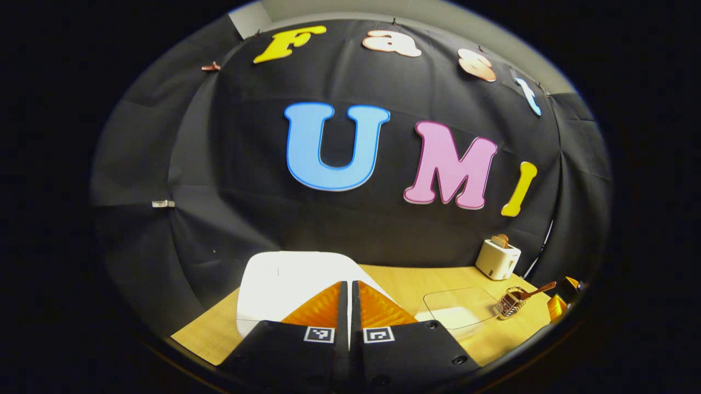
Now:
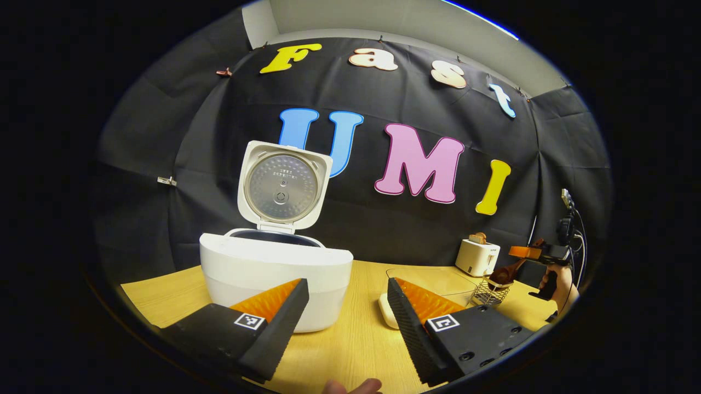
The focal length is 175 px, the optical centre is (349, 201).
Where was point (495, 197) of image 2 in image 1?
[520, 200]
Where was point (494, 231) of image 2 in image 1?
[514, 231]
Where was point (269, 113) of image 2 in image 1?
[271, 110]
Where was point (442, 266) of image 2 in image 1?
[462, 267]
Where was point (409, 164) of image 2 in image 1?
[442, 169]
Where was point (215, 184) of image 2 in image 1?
[218, 196]
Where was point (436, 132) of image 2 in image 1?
[469, 132]
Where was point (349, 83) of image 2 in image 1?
[367, 72]
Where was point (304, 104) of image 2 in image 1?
[314, 97]
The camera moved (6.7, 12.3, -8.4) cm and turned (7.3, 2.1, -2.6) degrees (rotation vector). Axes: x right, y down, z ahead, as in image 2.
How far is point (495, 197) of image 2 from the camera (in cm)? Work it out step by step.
Same point in image 1: (520, 200)
Lens distortion: too large to triangulate
Depth by eye ≈ 63.6 cm
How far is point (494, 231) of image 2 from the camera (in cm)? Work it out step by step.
Same point in image 1: (514, 231)
Lens distortion: too large to triangulate
Depth by eye ≈ 68.0 cm
